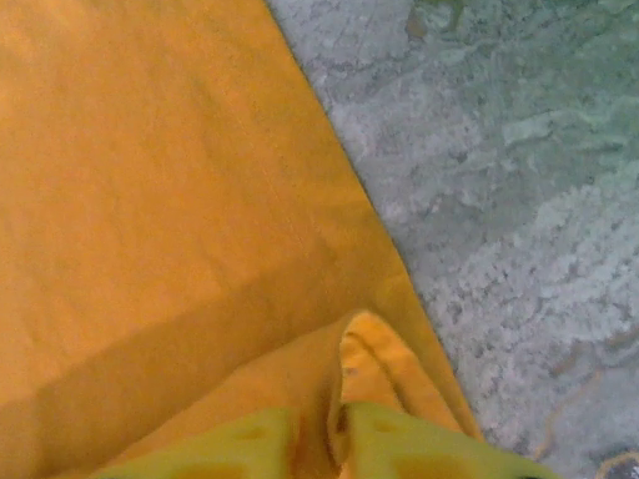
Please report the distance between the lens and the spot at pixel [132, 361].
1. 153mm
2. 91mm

1

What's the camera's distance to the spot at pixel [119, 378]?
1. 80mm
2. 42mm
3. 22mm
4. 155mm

4

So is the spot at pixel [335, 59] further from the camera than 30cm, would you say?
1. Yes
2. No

2

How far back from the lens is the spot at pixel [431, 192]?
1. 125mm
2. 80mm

1

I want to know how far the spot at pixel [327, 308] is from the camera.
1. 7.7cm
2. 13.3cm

2

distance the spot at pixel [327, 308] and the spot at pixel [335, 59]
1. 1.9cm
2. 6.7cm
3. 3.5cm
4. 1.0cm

2

